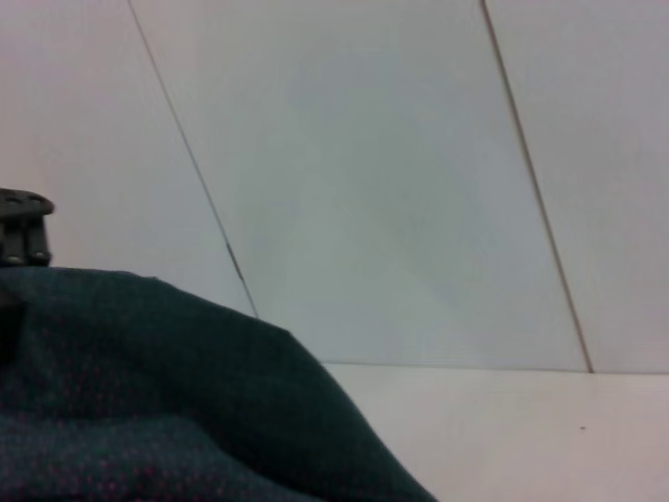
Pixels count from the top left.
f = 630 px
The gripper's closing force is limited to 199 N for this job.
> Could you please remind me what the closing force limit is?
It is 199 N.
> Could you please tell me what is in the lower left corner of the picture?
It is a piece of dark fabric with small reddish specks on part of it.
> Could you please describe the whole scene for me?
The view is mostly filled by pale, smooth panels divided by thin slanting seams, with a whitish surface below them. Dark cloth covers the lower left, and a small part of a black object shows at the left edge. The picture is slightly blurry.
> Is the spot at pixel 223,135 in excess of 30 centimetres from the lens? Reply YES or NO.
YES
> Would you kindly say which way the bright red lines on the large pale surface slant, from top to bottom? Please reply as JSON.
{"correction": "The lines are not bright red; they are dark or brownish.", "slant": "down to the right"}
